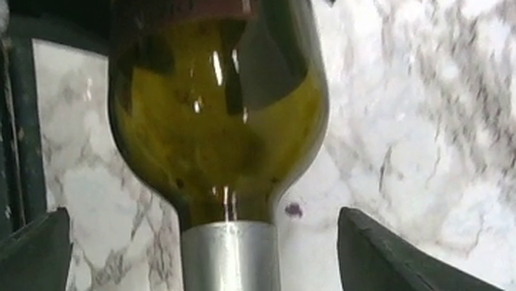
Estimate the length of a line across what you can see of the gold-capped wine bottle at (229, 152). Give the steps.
True size ≈ 6.1 cm
Edge pixels: (121, 152), (315, 152)
Apparent size = 315 - 121 = 194 px
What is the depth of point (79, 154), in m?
0.324
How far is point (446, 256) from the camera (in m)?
0.296
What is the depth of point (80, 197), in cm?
32.2
